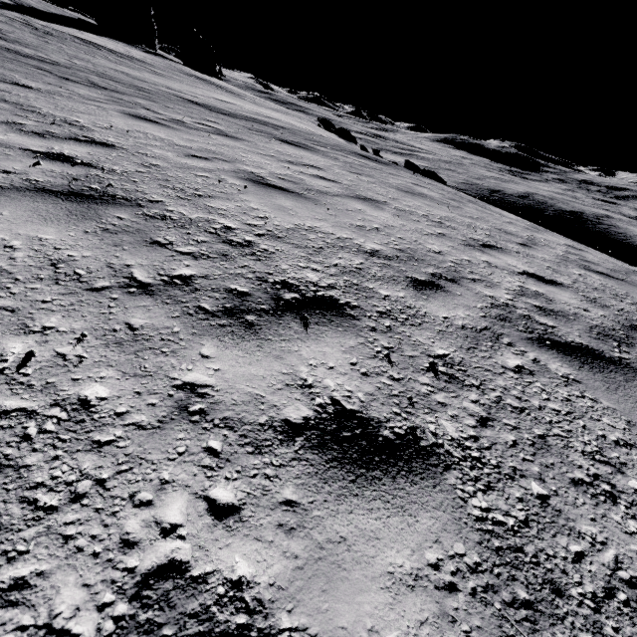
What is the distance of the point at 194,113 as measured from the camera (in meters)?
9.43

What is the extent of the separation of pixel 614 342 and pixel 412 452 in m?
2.90

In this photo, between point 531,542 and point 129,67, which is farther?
point 129,67

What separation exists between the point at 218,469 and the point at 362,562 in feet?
1.81

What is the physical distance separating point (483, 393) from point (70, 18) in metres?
59.1

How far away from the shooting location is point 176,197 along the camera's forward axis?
3234 millimetres

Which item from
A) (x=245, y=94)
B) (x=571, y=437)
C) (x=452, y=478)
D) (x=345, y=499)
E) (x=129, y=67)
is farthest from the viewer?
(x=245, y=94)

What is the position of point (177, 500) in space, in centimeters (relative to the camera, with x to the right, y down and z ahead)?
(-44, 57, 100)

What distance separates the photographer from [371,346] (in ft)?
6.39

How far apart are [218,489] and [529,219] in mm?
92813

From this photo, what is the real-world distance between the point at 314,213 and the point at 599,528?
3680mm

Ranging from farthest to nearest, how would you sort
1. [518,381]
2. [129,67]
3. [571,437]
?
[129,67]
[518,381]
[571,437]

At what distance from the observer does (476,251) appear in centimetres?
454

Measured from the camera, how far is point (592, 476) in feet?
5.01

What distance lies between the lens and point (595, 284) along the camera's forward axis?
4762mm

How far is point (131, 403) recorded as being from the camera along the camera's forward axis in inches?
48.6

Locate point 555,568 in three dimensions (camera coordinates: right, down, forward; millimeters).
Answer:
(836, 882, 1122)

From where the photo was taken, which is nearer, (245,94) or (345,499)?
(345,499)

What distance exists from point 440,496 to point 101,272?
2.10m

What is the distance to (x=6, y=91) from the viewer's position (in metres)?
5.39

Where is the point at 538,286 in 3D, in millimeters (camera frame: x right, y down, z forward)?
(2705, -397, 3908)

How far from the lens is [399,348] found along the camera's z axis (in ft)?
6.57

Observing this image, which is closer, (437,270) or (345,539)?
(345,539)
